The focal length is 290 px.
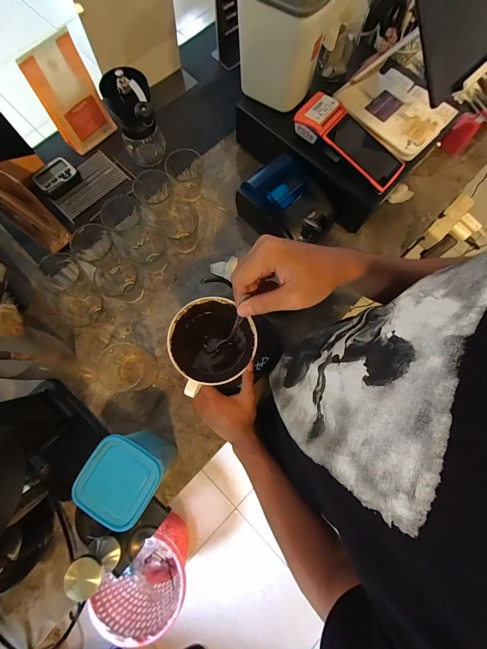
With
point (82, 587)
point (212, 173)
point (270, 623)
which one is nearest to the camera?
point (82, 587)

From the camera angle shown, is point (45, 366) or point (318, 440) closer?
point (318, 440)

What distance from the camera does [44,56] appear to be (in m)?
0.53

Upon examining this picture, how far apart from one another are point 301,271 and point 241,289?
64mm

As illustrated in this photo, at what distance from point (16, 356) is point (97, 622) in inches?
44.73

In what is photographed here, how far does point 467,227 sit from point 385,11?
0.51m

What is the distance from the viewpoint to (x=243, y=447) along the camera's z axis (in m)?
0.48

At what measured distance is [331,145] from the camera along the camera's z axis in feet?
1.76

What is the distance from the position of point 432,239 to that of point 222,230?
0.50m

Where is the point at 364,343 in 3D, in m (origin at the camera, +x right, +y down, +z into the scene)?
(0.118, 0.018, 0.279)

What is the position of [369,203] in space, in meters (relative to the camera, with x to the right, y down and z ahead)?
(0.247, -0.238, 0.564)

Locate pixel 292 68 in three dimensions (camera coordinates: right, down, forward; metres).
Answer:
(0.106, -0.551, 0.617)

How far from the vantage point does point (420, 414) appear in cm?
17.8

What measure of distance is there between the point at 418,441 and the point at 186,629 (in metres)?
1.70

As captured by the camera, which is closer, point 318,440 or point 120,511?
point 318,440

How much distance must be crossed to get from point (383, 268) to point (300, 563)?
0.36m

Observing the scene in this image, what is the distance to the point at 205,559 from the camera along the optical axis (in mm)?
1292

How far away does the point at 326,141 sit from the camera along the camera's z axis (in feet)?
1.76

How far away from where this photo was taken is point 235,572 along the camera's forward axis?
4.248ft

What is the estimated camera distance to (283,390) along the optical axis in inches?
15.14

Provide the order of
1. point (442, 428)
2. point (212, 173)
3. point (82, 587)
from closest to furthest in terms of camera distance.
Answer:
1. point (442, 428)
2. point (82, 587)
3. point (212, 173)

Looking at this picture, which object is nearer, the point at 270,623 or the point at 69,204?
the point at 69,204

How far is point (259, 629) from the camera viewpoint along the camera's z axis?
126.2cm
